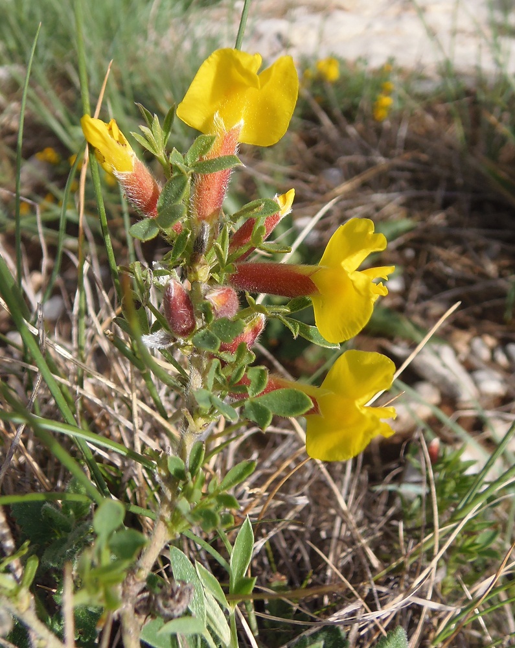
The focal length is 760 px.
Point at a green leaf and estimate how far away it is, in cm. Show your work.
Position in the image: (241, 555)
Opposite edges: (232, 593), (248, 516)
Size in pixels = sqrt((248 - 232)^2 + (593 - 516)^2) = 79 px
Real size ≈ 1.6 cm
Distance from the camera = focal length * real size / size in pixels = 760 * 1.6 / 79 = 15.4 cm
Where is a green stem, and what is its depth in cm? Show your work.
Position in the image: (18, 164)
Opposite edges: (18, 287), (39, 23)
Size in pixels = sqrt((39 - 18)^2 + (287 - 23)^2) = 265 px
Real size ≈ 6.3 cm
Distance from the camera = focal length * real size / size in pixels = 760 * 6.3 / 265 = 18.1 cm
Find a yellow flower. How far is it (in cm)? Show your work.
Position in the image: (347, 280)
Opposite edges: (333, 341), (363, 218)
Size in pixels = sqrt((363 - 333)^2 + (341 - 218)^2) = 127 px
Real size ≈ 2.4 cm
Distance from the camera = focal length * real size / size in pixels = 760 * 2.4 / 127 = 14.4 cm
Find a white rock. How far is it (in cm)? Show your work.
Position in the image: (446, 372)
Opposite edges: (422, 350), (475, 400)
Size in pixels = sqrt((475 - 422)^2 + (400 - 350)^2) = 73 px
Real size ≈ 2.8 cm
Distance from the camera = focal length * real size / size in pixels = 760 * 2.8 / 73 = 29.2 cm
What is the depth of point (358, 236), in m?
0.142
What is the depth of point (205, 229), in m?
0.146
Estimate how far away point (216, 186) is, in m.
0.150
